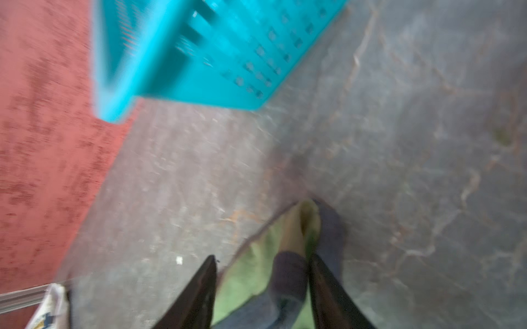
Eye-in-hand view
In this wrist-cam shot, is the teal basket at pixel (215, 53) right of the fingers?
no

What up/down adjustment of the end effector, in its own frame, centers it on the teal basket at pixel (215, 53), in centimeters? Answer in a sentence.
The TCP, moving up or down in the tool frame to center on the teal basket at pixel (215, 53), needs to go 9.1 centimeters up.

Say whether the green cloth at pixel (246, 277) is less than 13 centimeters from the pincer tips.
yes

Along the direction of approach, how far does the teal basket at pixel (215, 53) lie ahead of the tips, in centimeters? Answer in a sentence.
Only counting the approach direction, the teal basket at pixel (215, 53) is forward of the fingertip plane by 4.5 centimeters.

